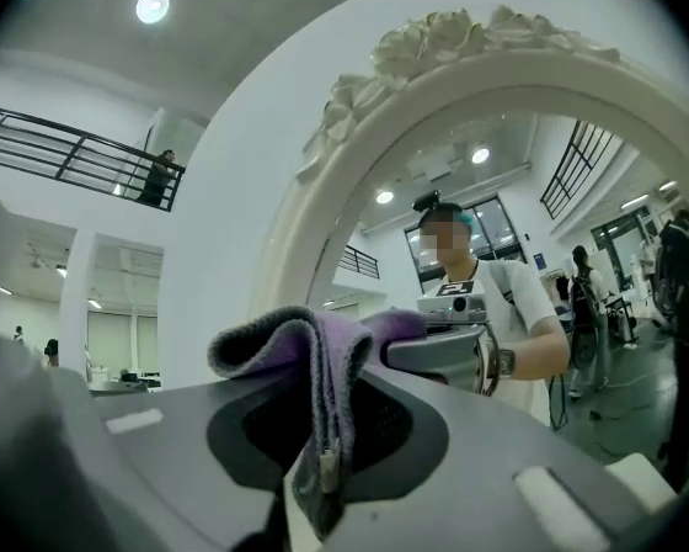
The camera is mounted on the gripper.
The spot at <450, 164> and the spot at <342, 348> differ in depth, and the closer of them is the spot at <342, 348>.
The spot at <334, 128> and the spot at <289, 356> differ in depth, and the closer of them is the spot at <289, 356>.
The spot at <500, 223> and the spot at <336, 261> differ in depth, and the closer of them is the spot at <336, 261>.
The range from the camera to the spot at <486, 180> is 4598 mm.
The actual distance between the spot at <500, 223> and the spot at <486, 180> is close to 1384 mm.
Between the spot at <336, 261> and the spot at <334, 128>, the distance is 119 mm.
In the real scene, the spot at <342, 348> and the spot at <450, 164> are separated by 5956 mm, point to point.
